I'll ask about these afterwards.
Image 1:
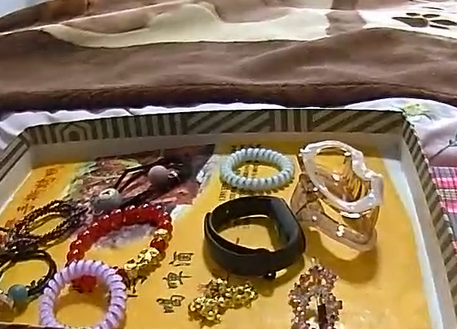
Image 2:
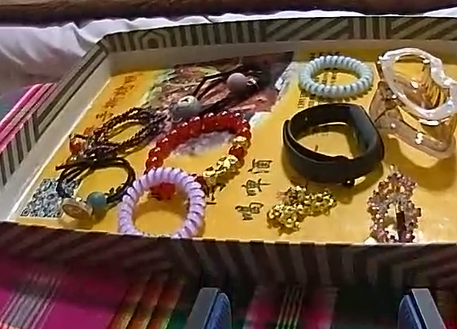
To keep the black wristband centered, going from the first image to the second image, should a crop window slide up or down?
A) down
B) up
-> B) up
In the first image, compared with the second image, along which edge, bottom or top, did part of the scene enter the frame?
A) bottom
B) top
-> B) top
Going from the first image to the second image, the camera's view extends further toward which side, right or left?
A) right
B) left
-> B) left
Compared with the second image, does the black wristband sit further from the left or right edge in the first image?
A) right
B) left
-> A) right
